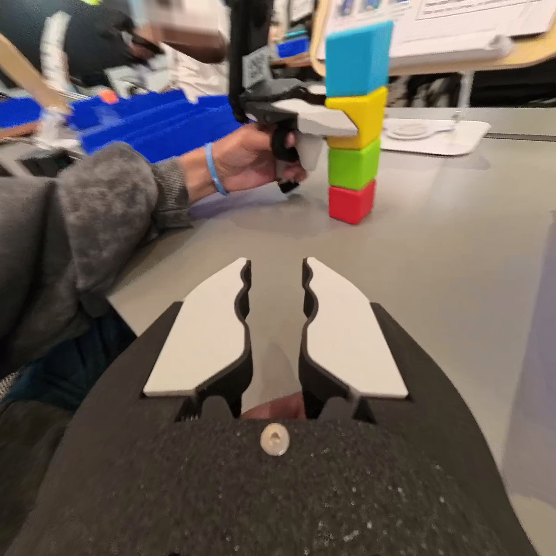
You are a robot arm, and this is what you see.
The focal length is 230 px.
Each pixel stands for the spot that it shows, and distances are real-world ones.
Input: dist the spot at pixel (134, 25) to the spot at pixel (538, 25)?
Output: 109.0 cm.
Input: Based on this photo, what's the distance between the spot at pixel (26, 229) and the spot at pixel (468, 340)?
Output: 41.3 cm.
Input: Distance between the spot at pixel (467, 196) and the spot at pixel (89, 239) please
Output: 44.8 cm.
